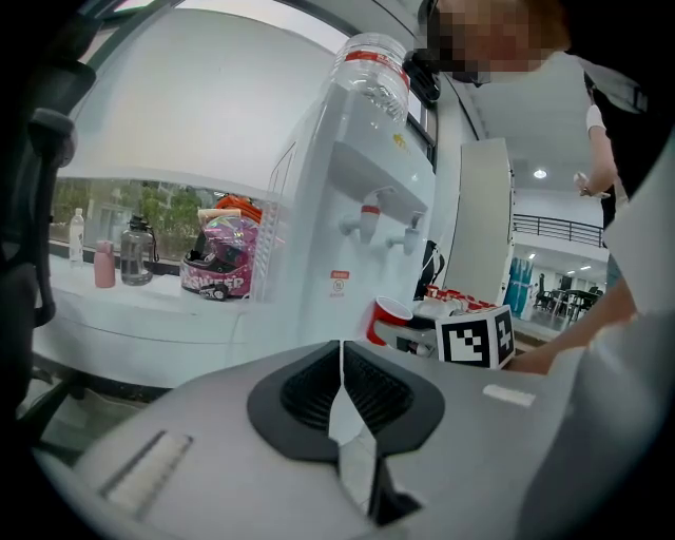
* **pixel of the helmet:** (216, 265)
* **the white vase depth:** White vase not visible
